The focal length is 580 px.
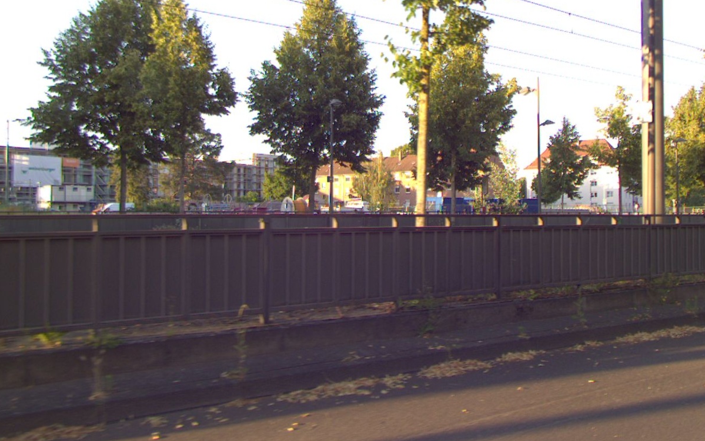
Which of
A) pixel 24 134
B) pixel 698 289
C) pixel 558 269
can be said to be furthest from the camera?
pixel 24 134

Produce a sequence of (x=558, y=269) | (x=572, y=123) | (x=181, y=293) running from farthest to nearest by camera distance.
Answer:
(x=572, y=123) → (x=558, y=269) → (x=181, y=293)

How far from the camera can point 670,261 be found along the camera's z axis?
28.1 ft

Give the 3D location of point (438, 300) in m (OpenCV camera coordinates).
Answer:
(0.92, 0.82, 6.27)

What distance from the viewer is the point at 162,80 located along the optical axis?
635 inches

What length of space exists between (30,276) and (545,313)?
5402mm

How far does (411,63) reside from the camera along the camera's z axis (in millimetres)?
6717

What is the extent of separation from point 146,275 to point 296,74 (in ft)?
83.3

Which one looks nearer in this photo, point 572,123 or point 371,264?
point 371,264

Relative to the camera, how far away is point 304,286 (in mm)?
5475

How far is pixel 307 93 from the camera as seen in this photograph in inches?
1115

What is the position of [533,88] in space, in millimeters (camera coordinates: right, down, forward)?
(7727, -5435, 24615)

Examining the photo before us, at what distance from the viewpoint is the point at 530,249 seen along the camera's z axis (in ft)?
23.0

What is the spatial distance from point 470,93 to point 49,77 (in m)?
18.1

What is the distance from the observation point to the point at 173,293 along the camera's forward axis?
491cm

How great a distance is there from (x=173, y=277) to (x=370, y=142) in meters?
25.9

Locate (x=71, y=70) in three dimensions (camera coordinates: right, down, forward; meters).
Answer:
(-12.54, -6.45, 25.50)

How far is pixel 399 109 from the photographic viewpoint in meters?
21.7

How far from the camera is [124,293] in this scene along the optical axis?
15.4 ft

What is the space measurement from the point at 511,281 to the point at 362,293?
2.06 metres

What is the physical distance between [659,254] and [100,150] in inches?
940

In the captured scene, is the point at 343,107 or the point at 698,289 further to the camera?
the point at 343,107

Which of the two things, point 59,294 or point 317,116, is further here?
point 317,116
